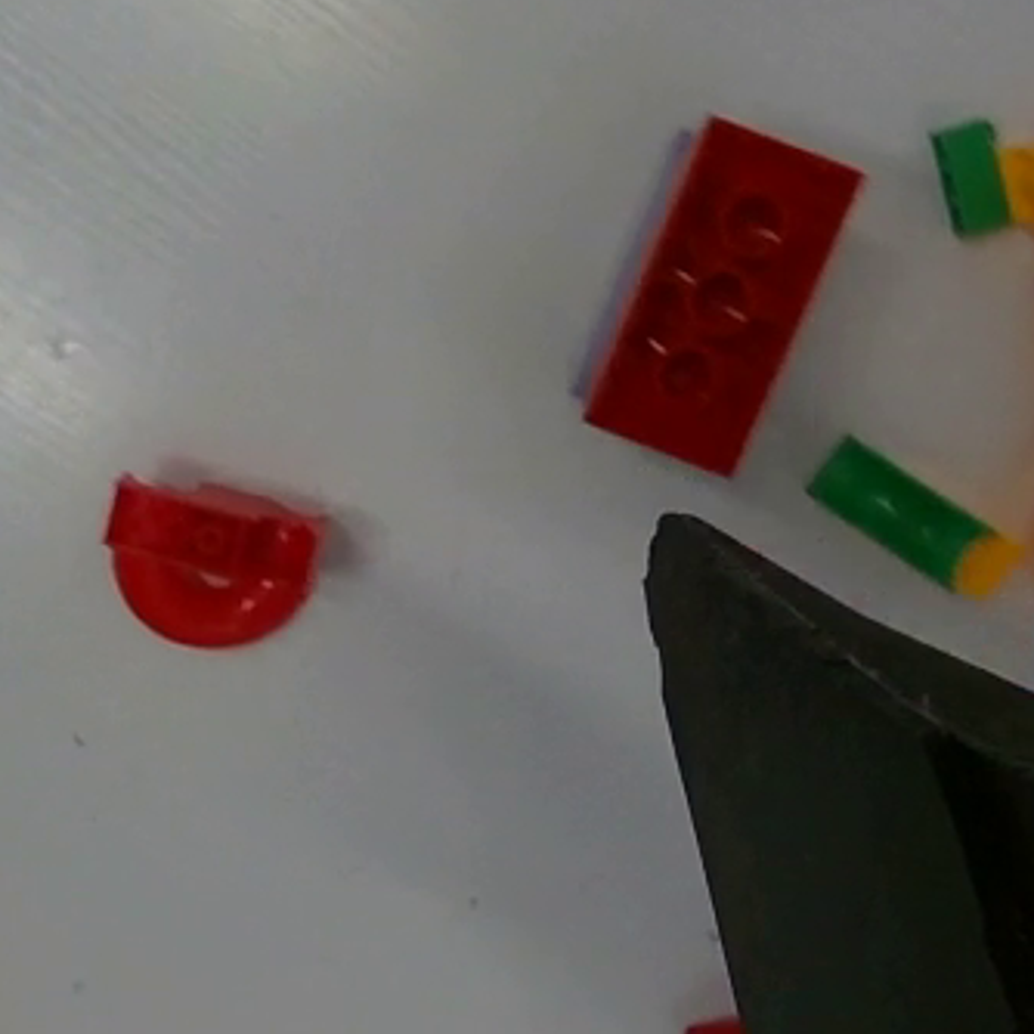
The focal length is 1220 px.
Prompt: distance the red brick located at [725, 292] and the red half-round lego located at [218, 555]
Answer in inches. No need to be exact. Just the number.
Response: 5

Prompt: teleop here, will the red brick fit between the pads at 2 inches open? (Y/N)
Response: Y

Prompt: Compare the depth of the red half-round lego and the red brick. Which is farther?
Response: red half-round lego

